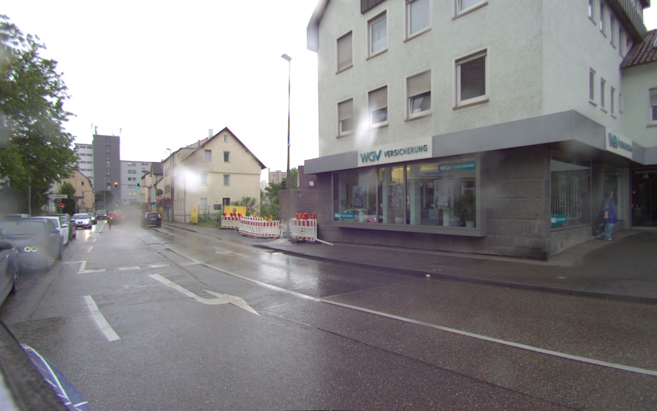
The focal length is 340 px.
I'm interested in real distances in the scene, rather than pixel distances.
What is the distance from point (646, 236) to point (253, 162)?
39.5 m

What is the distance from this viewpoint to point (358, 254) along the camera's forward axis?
38.4 feet

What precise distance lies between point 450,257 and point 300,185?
4473 cm

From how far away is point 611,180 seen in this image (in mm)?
14695

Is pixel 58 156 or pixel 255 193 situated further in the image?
pixel 255 193

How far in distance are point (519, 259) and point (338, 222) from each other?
7036 millimetres

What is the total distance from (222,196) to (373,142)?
32.9 metres

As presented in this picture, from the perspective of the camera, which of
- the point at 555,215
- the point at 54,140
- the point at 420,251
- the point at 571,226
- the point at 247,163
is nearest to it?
the point at 555,215

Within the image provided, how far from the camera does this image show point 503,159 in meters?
9.53

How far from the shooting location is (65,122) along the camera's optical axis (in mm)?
29353

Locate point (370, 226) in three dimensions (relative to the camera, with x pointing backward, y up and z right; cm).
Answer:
(-1307, -81, 181)

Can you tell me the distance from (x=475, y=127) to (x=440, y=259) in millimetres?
3975

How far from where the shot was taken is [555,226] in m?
9.06

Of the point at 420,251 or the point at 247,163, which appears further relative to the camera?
the point at 247,163

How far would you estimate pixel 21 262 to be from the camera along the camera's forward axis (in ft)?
27.9

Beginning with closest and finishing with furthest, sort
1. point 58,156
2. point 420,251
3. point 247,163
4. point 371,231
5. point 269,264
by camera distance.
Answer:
point 420,251 → point 371,231 → point 269,264 → point 58,156 → point 247,163

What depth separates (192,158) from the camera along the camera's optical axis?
41.0 meters

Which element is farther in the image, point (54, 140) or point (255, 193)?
point (255, 193)

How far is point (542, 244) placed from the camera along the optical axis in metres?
8.78

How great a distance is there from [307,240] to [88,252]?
9145 mm

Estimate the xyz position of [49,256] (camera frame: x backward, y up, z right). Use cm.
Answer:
(-935, -138, -750)

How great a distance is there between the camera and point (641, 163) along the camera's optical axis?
14179 mm

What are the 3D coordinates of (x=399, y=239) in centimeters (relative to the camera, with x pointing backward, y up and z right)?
(-1241, -123, 278)
